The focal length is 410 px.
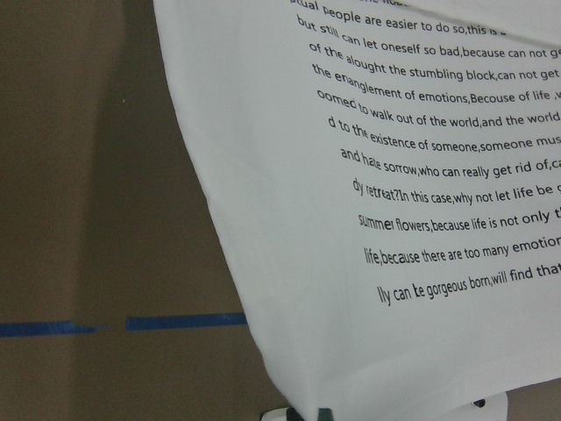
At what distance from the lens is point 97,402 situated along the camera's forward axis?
298 millimetres

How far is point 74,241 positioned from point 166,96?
0.416ft

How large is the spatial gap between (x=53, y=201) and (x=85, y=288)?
0.07m

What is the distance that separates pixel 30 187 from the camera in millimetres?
289

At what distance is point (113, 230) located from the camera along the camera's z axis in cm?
30.5

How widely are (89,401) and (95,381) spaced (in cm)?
1.4

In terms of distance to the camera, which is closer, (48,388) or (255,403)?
(48,388)

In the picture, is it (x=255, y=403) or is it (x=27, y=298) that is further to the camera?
(x=255, y=403)

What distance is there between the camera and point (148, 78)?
0.31m

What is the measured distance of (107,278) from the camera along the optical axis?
0.30m

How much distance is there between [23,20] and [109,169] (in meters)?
0.12

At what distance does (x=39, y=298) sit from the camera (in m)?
0.29

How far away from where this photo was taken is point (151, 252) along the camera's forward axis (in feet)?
1.02

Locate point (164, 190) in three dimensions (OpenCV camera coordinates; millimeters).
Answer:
(-89, -17, 313)

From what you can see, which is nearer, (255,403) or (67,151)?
(67,151)

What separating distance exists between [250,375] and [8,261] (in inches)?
7.78

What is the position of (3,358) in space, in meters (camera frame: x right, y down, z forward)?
(-0.195, 0.102, 0.285)

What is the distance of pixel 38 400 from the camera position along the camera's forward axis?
0.29 meters

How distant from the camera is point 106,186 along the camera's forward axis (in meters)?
0.30

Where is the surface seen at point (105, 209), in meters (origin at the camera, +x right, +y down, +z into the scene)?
(-0.130, -0.003, 0.304)

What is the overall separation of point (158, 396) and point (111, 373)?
1.52 inches
